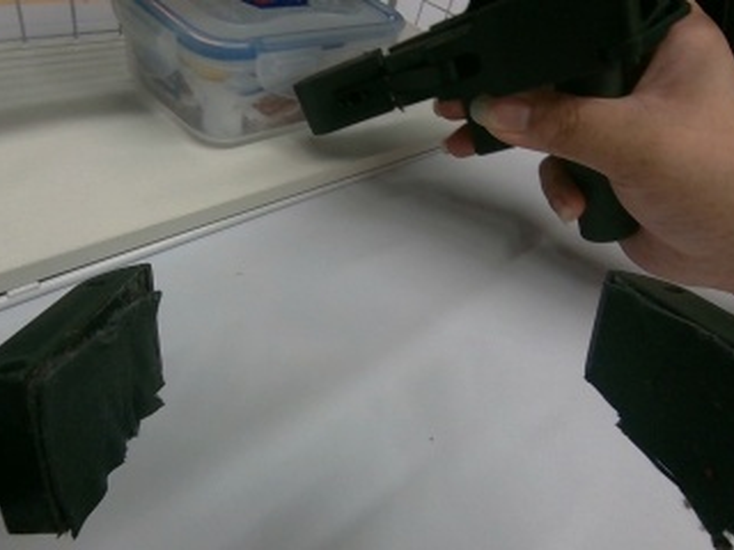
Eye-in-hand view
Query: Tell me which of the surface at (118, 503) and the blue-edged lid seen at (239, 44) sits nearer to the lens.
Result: surface at (118, 503)
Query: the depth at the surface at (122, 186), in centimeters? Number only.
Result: 19.3
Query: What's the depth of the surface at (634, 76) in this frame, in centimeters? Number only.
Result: 18.5
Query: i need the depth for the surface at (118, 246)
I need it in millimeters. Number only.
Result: 178
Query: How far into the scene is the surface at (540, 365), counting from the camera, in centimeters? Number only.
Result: 20.5
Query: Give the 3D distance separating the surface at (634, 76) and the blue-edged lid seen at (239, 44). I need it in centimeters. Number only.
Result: 15.0
